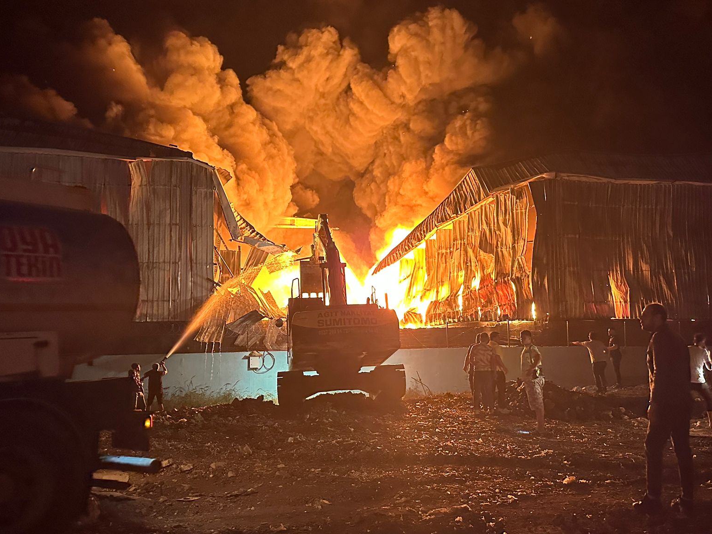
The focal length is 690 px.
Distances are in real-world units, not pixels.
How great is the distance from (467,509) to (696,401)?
34.8 ft

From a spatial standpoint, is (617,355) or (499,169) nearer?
(617,355)

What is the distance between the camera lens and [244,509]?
6655 mm

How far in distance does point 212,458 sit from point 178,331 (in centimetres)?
1013

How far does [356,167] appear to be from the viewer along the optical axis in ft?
111

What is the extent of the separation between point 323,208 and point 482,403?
25.3m

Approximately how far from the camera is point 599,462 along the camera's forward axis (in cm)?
849

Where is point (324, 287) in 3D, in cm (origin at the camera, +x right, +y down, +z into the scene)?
(-70, 46, 1518)

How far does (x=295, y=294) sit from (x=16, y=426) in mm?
19792

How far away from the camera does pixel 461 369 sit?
1946 cm

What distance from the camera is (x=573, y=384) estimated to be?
19.4 meters

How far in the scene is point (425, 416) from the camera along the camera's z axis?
44.8 ft

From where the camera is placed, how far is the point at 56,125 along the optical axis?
2212 centimetres

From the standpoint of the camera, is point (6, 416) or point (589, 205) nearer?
point (6, 416)

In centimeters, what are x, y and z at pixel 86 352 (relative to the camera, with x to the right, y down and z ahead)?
(-237, 75, 613)

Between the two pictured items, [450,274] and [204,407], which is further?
[450,274]

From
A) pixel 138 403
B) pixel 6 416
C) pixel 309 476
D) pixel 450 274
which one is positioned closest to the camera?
pixel 6 416

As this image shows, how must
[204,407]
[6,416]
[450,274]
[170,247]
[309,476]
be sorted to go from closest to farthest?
[6,416]
[309,476]
[204,407]
[170,247]
[450,274]

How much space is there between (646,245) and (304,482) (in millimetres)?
16215

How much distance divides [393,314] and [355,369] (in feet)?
4.49

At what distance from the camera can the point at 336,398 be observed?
1439 cm

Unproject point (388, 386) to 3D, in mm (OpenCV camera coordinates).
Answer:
(698, 2534, 14538)

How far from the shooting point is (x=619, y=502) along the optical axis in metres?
6.41
